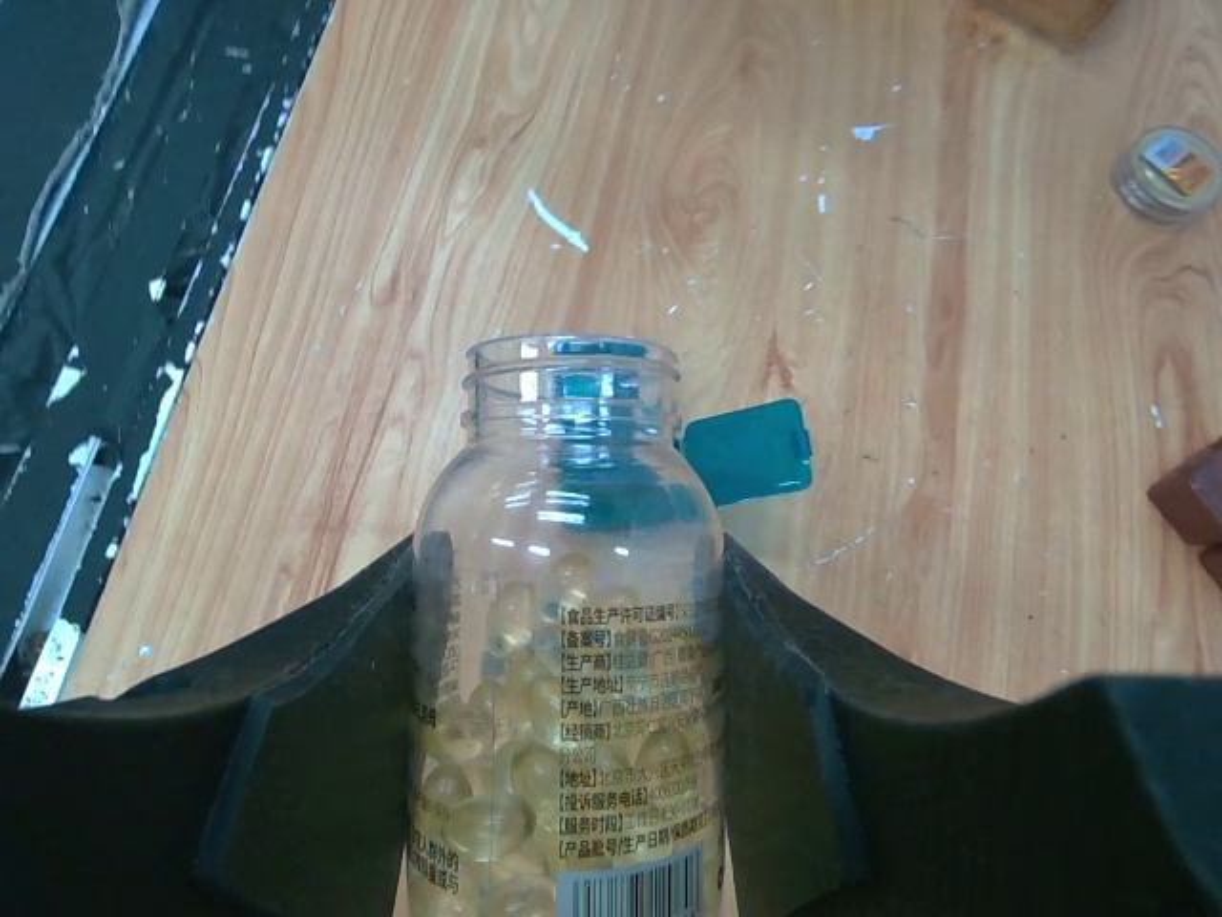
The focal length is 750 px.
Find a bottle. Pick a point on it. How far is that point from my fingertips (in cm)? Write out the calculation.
Where the fingertips would meet: at (573, 551), depth: about 14.9 cm
Bottle: at (569, 711), depth: about 9.6 cm
Forward = object depth - fingertip depth = 9.6 - 14.9 = -5.3 cm
Right of the fingertips: about 0.2 cm
Down from the fingertips: about 1.4 cm
Total distance = sqrt(forward^2 + right^2 + down^2) = sqrt((-5.3)^2 + 0.2^2 + 1.4^2) = 5.5 cm
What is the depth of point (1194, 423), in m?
0.28
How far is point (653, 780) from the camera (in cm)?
9.7
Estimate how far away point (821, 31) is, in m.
0.32
